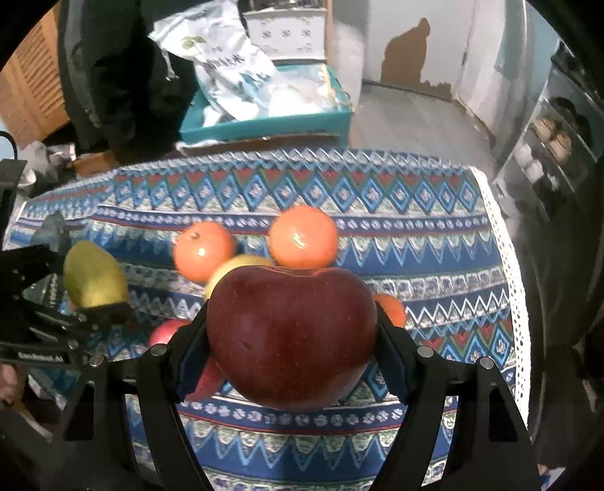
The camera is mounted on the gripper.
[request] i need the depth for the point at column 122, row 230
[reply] 25.8 cm
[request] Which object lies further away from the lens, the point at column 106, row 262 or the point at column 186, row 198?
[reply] the point at column 186, row 198
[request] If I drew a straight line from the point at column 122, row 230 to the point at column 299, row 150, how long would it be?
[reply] 26.5 cm
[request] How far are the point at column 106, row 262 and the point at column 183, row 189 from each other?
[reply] 16.8 cm
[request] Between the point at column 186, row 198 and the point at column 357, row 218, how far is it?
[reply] 21.8 cm
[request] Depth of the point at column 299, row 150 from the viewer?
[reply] 28.8 cm
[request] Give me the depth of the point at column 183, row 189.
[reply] 28.6 cm
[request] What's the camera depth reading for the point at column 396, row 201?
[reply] 26.4 cm
